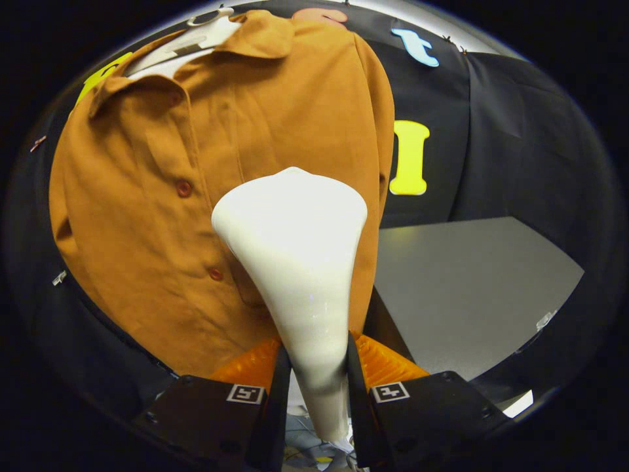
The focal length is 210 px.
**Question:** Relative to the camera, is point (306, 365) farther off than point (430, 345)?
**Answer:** no

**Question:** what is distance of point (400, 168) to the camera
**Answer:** 28.2 inches

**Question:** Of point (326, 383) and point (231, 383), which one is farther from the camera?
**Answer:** point (326, 383)

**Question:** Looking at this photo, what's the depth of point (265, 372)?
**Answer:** 3.3 inches

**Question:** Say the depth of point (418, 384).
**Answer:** 2.3 inches

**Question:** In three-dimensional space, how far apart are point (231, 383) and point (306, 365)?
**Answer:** 2.0 inches

